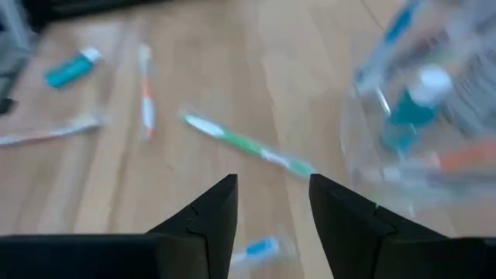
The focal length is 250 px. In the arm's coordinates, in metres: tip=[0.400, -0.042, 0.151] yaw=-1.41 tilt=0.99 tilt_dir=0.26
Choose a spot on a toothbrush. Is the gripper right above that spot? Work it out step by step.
Toothbrush: at (297, 166)
Spot straight below the gripper: (284, 256)
Offset right in the image: about 0.021 m
Offset up in the image: about 0.090 m
Image right, in the arm's axes = (cos(yaw), sin(yaw)) = (cos(-1.41), sin(-1.41)) = (0.160, -0.987)
Image up, in the arm's axes = (-sin(yaw), cos(yaw)) = (0.987, 0.160)
Move = offset right * image right + offset up * image up = 0.021 * (0.160, -0.987) + 0.090 * (0.987, 0.160) = (0.092, -0.006) m
Target = tip + move = (0.400, -0.042) + (0.092, -0.006) = (0.492, -0.048) m
Length of the move = sqrt(0.092^2 + (-0.006)^2) = 0.092 m
Lined up (within 0.02 m)? 0.092 >= 0.02, so no
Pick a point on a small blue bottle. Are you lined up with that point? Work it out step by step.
Small blue bottle: at (76, 68)
Spot straight below the gripper: (284, 256)
Offset right in the image: about -0.310 m
Offset up in the image: about 0.281 m
Image right, in the arm's axes = (cos(yaw), sin(yaw)) = (cos(-1.41), sin(-1.41)) = (0.160, -0.987)
Image up, in the arm's axes = (-sin(yaw), cos(yaw)) = (0.987, 0.160)
Move = offset right * image right + offset up * image up = -0.310 * (0.160, -0.987) + 0.281 * (0.987, 0.160) = (0.228, 0.351) m
Target = tip + move = (0.400, -0.042) + (0.228, 0.351) = (0.628, 0.309) m
Length of the move = sqrt(0.228^2 + 0.351^2) = 0.419 m
Lined up (within 0.02 m)? 0.419 >= 0.02, so no
